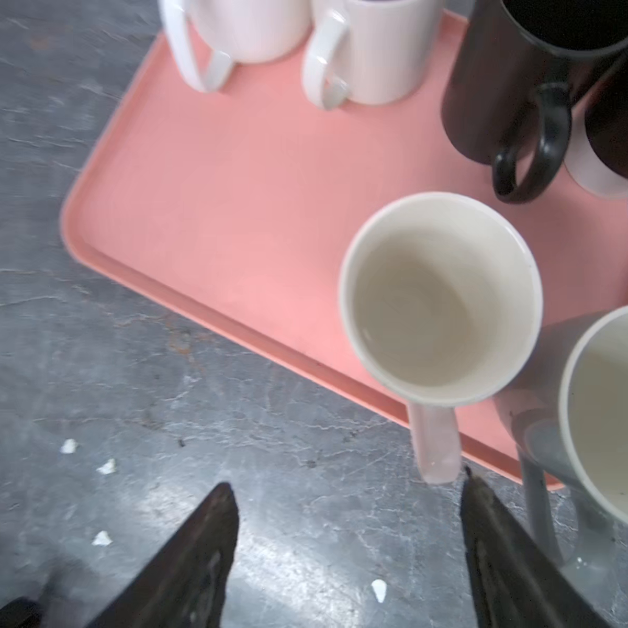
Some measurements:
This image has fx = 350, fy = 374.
(1) To grab the mug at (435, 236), should the gripper head left or right in the camera's view?
Solution: right
(2) If you counted objects on each side of the photo's vertical midline, which side's count, right or left, would include the mug?
Solution: right
